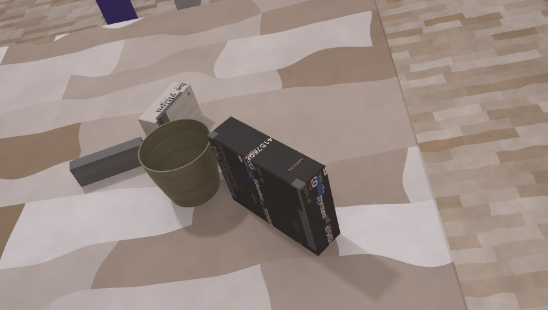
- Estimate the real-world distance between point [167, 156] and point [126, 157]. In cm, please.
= 5
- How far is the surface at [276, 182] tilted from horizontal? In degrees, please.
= 90
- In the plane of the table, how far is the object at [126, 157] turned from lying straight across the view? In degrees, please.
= 15
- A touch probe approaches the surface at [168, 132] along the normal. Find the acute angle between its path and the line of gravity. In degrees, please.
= 85
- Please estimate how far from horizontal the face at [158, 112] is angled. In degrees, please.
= 1
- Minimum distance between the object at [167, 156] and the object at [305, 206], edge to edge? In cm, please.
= 1
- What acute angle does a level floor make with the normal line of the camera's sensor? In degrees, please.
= 43
